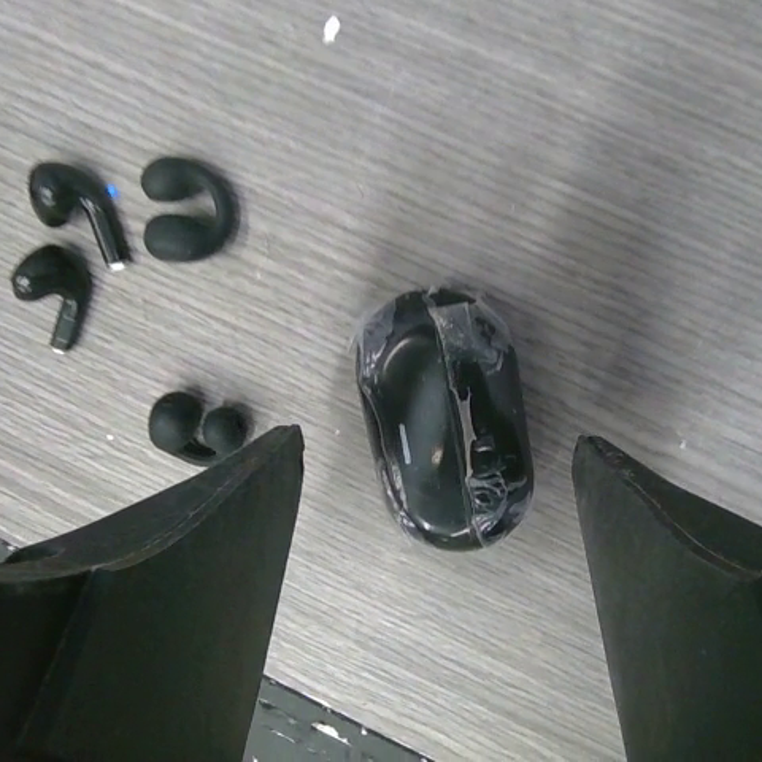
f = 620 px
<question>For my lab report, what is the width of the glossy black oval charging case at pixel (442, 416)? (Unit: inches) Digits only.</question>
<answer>1.3</answer>
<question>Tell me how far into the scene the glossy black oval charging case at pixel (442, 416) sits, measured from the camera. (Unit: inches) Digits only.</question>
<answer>4.9</answer>
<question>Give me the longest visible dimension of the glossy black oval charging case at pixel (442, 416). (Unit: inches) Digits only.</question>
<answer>2.2</answer>
